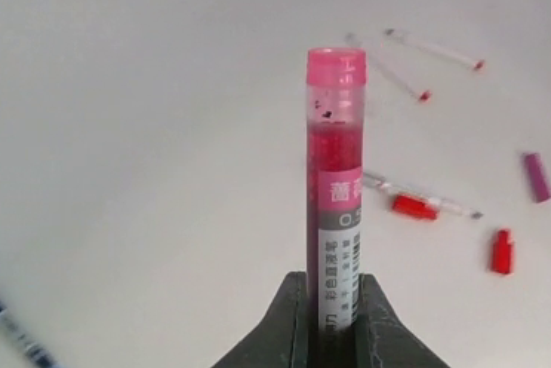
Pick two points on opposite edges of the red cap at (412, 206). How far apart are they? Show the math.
Real size ~ 3.6 cm
Edges: (392, 201), (438, 214)
Size in the image = sqrt((438 - 392)**2 + (214 - 201)**2) = 48 px
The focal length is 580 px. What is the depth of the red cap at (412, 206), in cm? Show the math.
Depth = focal length * real size / size in the image = 580 * 3.6 / 48 = 43.5 cm
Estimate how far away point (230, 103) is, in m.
0.44
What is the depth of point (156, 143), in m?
0.42
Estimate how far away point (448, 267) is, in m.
0.43
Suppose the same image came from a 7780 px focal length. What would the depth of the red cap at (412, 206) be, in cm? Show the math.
Depth = focal length * real size / size in the image = 7780 * 3.6 / 48 = 583.5 cm
